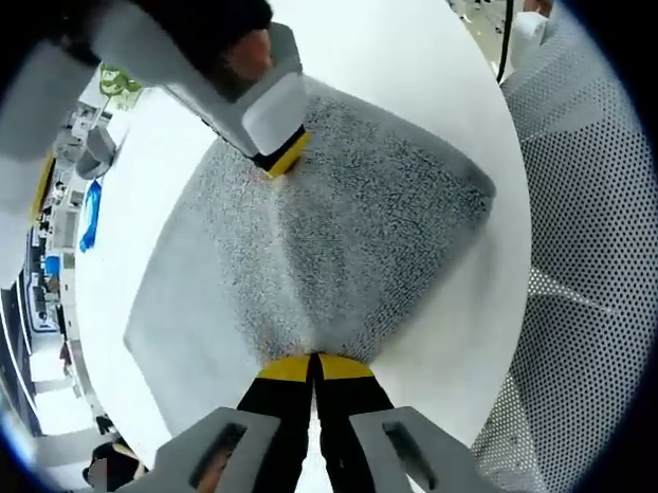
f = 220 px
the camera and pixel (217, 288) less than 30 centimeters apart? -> Yes
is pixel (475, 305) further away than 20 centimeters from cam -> No
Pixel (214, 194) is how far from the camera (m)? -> 0.154 meters or so.
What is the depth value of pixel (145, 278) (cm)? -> 18.5 centimeters.
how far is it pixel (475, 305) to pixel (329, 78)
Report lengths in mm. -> It comes to 185 millimeters.
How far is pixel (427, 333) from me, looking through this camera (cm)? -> Depth: 10.5 centimeters.
